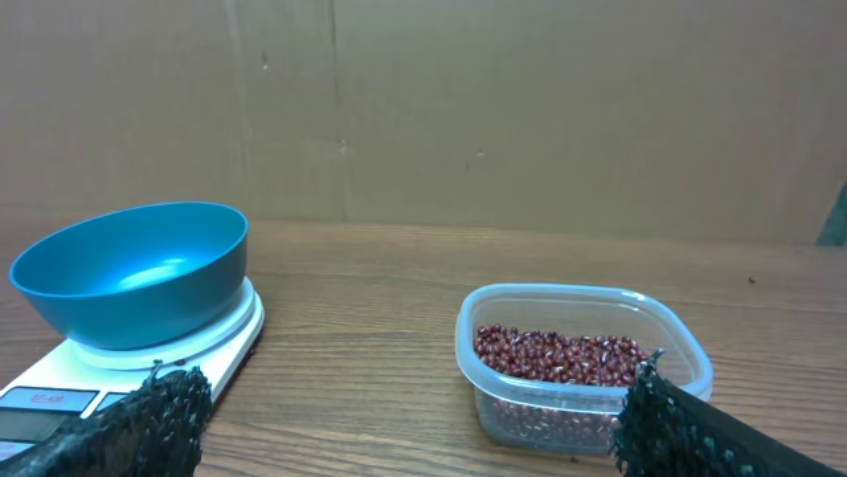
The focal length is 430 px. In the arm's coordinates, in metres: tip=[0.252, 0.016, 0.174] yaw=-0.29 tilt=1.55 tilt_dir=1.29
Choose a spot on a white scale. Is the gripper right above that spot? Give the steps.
White scale: pixel (80, 386)
Spot straight below the gripper: below the image
Error right in the image ~ -0.251 m
Error up in the image ~ 0.161 m
Image right, in the arm's axes = (cos(yaw), sin(yaw)) = (cos(-0.29), sin(-0.29)) = (0.958, -0.286)
Image up, in the arm's axes = (-sin(yaw), cos(yaw)) = (0.286, 0.958)
Move = error right * image right + error up * image up = -0.251 * (0.958, -0.286) + 0.161 * (0.286, 0.958) = (-0.194, 0.226) m
Goal = tip + move = (0.252, 0.016) + (-0.194, 0.226) = (0.058, 0.242) m
Distance to move = sqrt((-0.194)**2 + 0.226**2) = 0.298 m
Lined up (within 0.02 m)? 0.298 >= 0.02, so no
